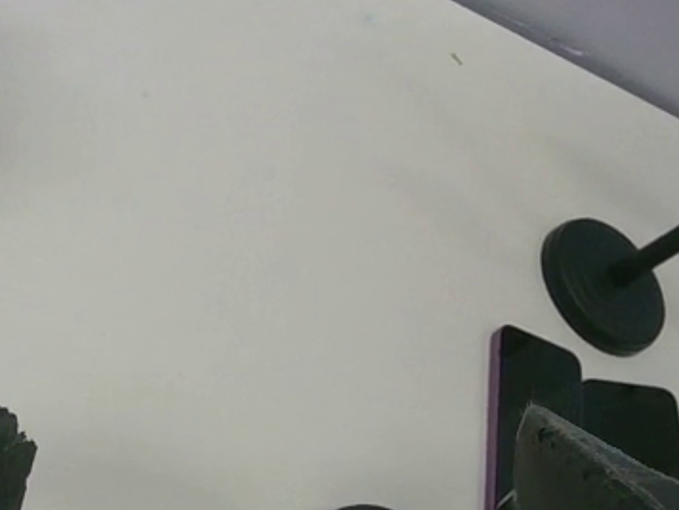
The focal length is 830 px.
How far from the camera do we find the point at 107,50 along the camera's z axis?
1.680ft

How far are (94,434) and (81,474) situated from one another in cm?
2.1

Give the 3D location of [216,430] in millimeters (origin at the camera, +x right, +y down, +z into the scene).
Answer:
(-64, 92, 422)

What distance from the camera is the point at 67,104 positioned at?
0.48 metres

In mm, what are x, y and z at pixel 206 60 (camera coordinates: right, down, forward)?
(-88, -127, 552)

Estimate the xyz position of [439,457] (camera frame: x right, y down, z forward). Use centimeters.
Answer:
(5.9, 12.1, 48.8)

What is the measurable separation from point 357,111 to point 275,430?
0.26m

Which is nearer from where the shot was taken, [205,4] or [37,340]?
[37,340]

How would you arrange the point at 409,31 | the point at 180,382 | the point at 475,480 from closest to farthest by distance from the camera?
the point at 180,382 < the point at 475,480 < the point at 409,31

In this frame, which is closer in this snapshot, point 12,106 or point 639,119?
point 12,106

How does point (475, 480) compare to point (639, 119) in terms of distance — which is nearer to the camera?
point (475, 480)

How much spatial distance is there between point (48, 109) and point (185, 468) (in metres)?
0.22

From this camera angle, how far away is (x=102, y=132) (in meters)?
0.48

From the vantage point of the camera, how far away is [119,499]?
0.38 m

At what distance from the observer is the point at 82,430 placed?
1.267ft

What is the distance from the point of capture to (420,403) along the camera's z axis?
50.0cm

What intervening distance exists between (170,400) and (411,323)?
175mm

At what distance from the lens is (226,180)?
20.04 inches

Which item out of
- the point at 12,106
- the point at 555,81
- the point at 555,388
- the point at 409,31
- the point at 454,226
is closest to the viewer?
the point at 12,106

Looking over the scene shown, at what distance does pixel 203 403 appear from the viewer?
426mm

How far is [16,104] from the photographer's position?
45.9cm

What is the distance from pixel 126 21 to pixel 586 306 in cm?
37.0

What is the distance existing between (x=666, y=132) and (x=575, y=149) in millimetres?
149
